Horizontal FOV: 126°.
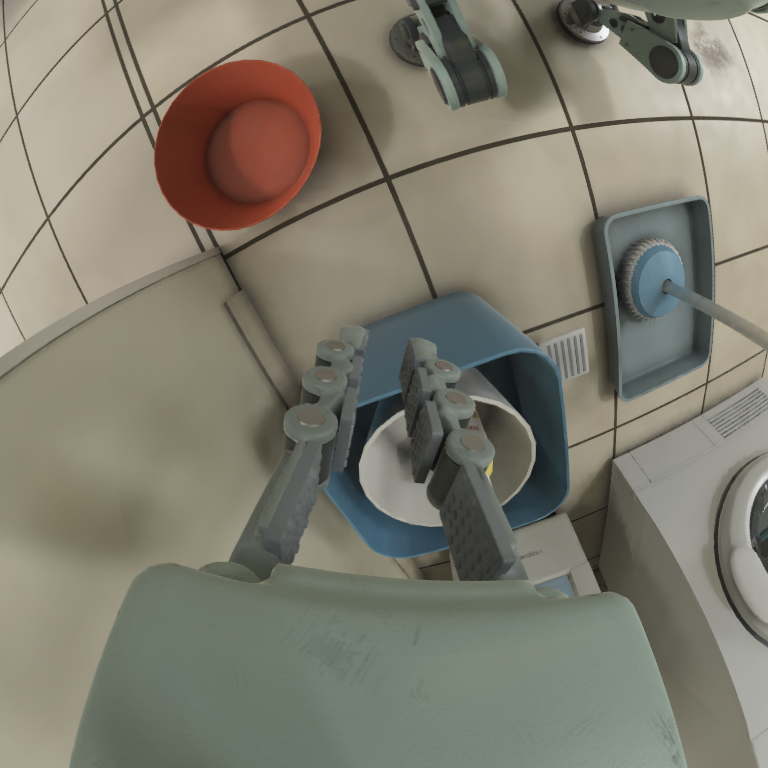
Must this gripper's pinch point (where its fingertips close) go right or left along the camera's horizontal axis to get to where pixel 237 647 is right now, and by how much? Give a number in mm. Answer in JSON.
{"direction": "left", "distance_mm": 17}

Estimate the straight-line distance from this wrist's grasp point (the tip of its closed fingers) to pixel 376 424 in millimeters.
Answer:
230

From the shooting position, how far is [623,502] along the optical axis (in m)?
0.657

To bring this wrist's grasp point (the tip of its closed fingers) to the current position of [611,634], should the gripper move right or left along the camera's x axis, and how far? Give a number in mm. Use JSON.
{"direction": "right", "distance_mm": 35}

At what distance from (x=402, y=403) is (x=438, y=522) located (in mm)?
191

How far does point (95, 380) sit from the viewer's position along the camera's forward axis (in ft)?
0.718

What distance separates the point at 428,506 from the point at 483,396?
201 millimetres

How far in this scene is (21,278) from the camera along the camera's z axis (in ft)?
1.503

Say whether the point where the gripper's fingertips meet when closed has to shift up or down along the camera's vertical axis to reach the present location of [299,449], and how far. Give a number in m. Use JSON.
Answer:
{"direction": "down", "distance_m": 0.021}

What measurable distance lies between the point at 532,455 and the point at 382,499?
194 mm

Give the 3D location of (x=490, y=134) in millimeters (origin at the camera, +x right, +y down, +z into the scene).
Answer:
(153, -358, 394)

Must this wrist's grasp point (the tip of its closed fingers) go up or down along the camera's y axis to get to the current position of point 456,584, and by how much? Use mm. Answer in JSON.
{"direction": "down", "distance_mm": 37}

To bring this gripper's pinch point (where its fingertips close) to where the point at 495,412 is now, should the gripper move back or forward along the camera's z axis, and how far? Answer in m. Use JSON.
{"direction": "forward", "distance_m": 0.329}

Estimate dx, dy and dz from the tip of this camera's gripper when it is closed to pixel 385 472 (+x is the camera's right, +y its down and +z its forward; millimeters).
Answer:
(2, 125, 314)

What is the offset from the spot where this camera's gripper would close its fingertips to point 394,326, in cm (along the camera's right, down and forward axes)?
(1.4, -7.4, 32.7)

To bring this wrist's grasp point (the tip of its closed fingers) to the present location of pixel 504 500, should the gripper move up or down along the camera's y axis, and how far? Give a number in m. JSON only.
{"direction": "down", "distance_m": 0.157}

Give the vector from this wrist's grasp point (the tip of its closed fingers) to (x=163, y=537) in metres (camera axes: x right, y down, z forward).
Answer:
(-0.188, 0.136, 0.085)

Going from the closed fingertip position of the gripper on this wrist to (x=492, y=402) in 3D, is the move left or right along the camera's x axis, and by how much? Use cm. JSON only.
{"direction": "right", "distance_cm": 10.9}

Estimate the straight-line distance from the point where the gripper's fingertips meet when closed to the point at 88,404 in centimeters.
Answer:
24.2

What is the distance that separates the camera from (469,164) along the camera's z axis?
0.419 metres
